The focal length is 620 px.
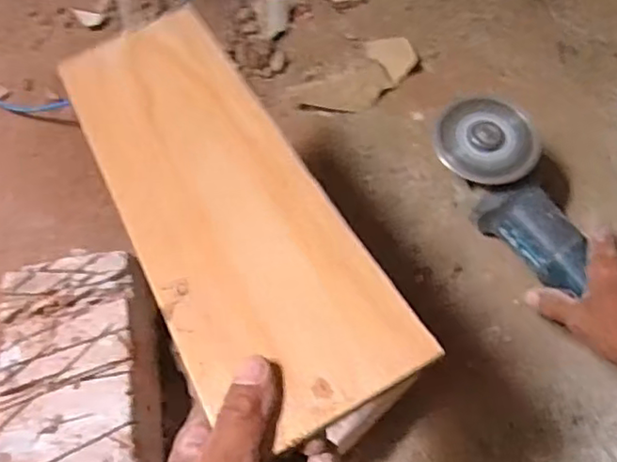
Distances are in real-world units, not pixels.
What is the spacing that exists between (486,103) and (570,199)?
0.16m

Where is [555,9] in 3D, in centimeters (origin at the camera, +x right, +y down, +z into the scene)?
(33.9, -30.4, 83.4)

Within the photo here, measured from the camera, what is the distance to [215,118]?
464 millimetres

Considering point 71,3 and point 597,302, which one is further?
point 71,3

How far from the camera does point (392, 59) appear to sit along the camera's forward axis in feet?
2.59

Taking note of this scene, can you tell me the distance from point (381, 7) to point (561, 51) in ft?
0.81

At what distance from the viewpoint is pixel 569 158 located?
687 millimetres

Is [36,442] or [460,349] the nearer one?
[36,442]

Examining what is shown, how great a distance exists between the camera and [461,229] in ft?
2.13

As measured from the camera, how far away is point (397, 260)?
645 mm

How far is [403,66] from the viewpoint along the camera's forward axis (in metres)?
0.78

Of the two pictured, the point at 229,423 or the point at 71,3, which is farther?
the point at 71,3

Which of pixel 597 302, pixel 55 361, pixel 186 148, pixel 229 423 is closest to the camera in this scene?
pixel 229 423

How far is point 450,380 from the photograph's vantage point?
59.3 cm

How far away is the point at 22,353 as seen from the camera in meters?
0.57

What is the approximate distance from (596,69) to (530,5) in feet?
0.48

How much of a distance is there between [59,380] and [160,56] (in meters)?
0.29

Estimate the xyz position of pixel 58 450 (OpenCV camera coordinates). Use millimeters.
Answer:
(-210, 185, 538)

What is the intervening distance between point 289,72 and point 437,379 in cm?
43.9

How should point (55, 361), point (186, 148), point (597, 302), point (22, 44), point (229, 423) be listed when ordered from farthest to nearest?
point (22, 44)
point (55, 361)
point (597, 302)
point (186, 148)
point (229, 423)

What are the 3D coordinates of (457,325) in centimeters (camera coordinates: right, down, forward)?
(14.8, 9.4, 61.0)

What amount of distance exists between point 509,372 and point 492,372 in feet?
0.05

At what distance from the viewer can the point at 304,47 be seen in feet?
2.72
